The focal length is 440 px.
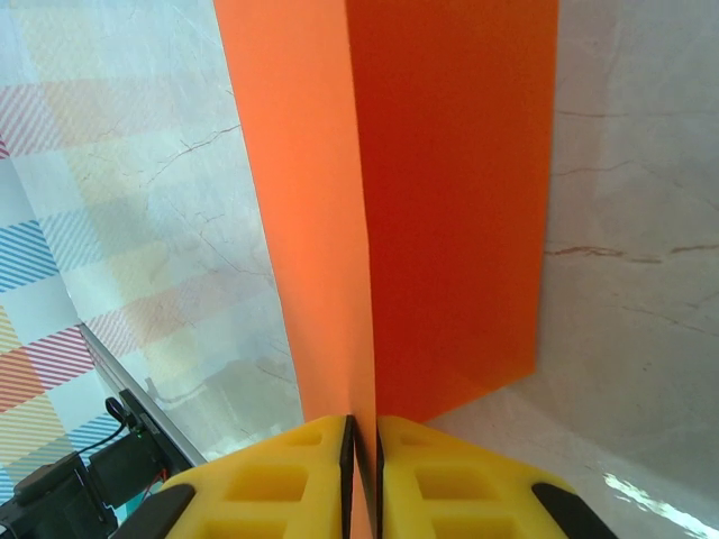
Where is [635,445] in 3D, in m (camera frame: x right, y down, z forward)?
(0.053, 0.033, 0.082)

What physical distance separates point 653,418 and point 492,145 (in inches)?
2.22

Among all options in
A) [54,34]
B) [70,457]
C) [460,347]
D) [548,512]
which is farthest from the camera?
[70,457]

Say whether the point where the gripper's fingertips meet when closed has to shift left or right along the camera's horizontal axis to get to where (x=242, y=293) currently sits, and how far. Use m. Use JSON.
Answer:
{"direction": "left", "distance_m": 0.049}

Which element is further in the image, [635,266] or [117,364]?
[117,364]

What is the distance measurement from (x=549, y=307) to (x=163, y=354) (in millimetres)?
313

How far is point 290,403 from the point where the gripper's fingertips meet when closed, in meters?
0.106

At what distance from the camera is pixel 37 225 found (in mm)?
614

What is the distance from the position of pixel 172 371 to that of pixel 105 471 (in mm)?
198

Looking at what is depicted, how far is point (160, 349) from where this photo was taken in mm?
338

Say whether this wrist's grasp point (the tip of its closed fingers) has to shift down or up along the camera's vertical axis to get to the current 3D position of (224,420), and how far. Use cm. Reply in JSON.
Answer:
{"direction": "down", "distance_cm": 6.0}

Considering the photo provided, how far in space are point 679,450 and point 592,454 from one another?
16mm

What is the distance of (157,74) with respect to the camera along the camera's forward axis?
0.169 m

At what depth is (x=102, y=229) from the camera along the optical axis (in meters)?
0.331

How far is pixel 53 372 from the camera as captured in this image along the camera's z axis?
681 mm

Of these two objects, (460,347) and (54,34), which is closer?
(460,347)

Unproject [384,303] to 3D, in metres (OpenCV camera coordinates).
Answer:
(0.005, 0.005, 0.074)

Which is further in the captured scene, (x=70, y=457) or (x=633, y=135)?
(x=70, y=457)

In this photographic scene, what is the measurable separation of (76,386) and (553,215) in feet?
2.692

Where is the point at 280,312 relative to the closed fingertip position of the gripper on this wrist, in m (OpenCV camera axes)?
(-0.029, -0.019, 0.074)

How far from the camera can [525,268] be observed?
0.260ft

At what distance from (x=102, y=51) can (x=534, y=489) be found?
23.8 centimetres

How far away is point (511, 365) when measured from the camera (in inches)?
3.50

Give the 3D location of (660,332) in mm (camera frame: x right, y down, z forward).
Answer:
(50, 10, 72)

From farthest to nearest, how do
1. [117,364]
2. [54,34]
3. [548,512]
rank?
1. [117,364]
2. [54,34]
3. [548,512]

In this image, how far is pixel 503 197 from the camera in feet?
0.236

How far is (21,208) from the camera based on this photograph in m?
0.597
